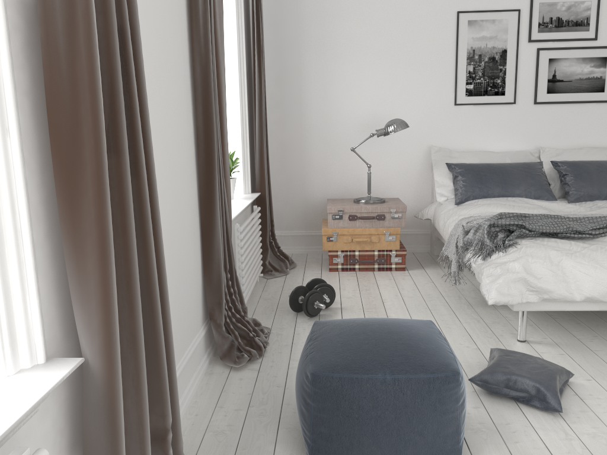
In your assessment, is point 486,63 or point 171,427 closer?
point 171,427

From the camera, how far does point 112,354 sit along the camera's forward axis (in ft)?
3.86

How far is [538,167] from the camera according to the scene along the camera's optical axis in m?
4.39

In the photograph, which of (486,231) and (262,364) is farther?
(486,231)

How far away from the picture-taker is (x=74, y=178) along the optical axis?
1123 millimetres

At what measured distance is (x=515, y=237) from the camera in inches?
121

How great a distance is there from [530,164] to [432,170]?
0.85 m

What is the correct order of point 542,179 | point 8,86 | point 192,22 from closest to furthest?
point 8,86
point 192,22
point 542,179

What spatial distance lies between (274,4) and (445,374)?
393cm

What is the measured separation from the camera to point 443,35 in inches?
185

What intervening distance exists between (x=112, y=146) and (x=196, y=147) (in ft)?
4.49

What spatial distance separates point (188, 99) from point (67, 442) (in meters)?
1.60

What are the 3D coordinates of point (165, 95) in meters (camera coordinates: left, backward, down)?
(0.55, -2.10, -0.53)

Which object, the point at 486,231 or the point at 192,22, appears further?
the point at 486,231

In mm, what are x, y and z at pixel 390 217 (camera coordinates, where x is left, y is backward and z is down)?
(-709, -4293, -85)

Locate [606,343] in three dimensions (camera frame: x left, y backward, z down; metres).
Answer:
(-1.64, -2.84, 0.63)

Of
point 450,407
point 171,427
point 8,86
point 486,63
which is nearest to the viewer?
point 8,86

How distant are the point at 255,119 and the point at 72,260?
10.6 ft

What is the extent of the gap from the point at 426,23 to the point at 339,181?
1596 millimetres

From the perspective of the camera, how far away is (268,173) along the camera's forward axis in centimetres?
448

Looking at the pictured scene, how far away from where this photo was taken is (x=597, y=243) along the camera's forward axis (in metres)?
2.97

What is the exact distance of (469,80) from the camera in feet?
15.6

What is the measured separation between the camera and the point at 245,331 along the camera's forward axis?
278cm
